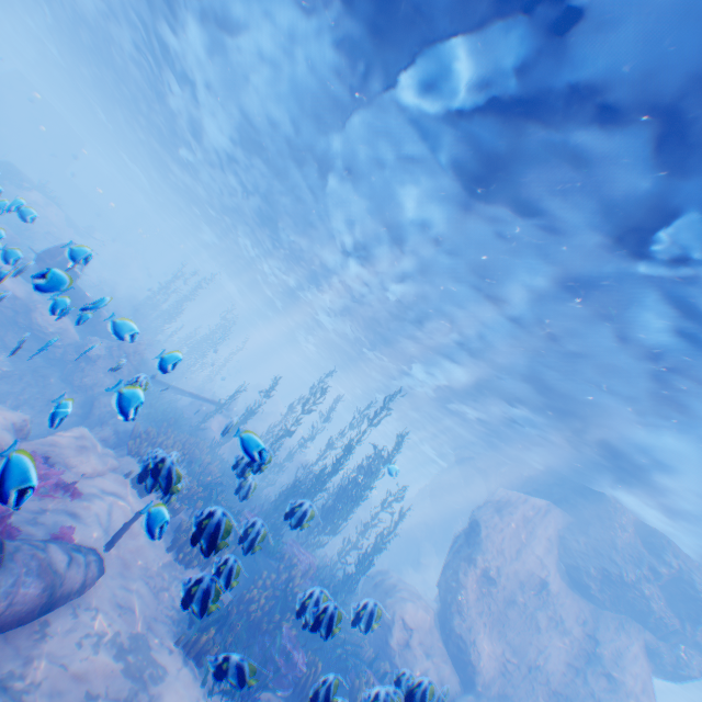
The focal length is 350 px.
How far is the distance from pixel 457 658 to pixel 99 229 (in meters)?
61.8

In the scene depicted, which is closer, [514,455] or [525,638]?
[525,638]

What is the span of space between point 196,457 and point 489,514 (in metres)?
13.1

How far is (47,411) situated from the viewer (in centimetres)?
1453

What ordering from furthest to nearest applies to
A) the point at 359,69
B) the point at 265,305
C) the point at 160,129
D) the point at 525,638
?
1. the point at 265,305
2. the point at 160,129
3. the point at 525,638
4. the point at 359,69

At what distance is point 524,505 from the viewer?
1711cm

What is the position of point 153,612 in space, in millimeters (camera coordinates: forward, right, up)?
(7555, -4261, -5631)

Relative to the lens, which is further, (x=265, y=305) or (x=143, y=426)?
(x=265, y=305)

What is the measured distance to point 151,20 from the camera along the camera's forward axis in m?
15.8

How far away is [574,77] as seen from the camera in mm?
6531

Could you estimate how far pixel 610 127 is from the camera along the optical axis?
21.9ft

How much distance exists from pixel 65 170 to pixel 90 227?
19060mm

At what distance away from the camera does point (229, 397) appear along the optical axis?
59.6 ft

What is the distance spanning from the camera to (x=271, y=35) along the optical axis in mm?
11258

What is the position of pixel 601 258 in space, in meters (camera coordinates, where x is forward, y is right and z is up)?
(8.67, 6.19, 2.29)

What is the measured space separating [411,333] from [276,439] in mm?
9601

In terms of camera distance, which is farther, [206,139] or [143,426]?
[206,139]

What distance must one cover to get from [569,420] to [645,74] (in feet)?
41.0

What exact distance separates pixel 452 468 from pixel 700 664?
19215 mm

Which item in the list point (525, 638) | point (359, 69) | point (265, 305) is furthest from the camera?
point (265, 305)

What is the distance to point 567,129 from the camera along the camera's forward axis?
7.22 m

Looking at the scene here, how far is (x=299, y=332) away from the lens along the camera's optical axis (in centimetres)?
4416

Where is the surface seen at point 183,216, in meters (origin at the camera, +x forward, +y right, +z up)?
(44.16, -21.04, 16.90)
